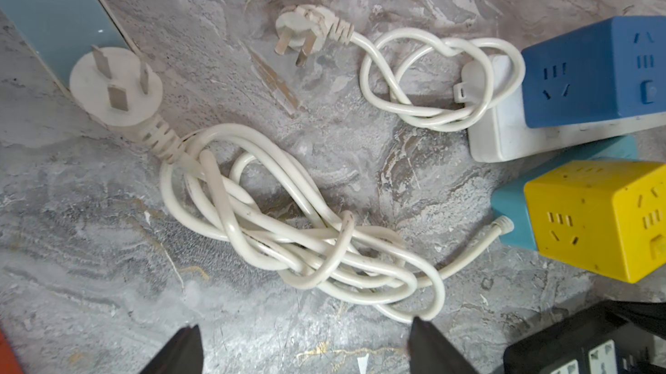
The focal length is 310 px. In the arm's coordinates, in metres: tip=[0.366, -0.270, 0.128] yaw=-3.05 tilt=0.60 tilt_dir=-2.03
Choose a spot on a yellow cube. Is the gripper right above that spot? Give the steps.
Yellow cube: at (606, 216)
Going straight down, the gripper lands at: (256, 265)
Gap right in the image ≈ 0.210 m
Gap up in the image ≈ 0.022 m
Image right, in the arm's axes = (cos(yaw), sin(yaw)) = (cos(-3.05), sin(-3.05)) = (-0.996, -0.091)
Image up, in the arm's axes = (-sin(yaw), cos(yaw)) = (0.091, -0.996)
Move = gap right × image right + gap up × image up = 0.210 × (-0.996, -0.091) + 0.022 × (0.091, -0.996) = (-0.207, -0.041) m
Goal = tip + move = (0.366, -0.270) + (-0.207, -0.041) = (0.159, -0.311) m
Length of the move = √((-0.207)² + (-0.041)²) = 0.211 m
Lined up (within 0.02 m)? 0.211 ≥ 0.02, so no
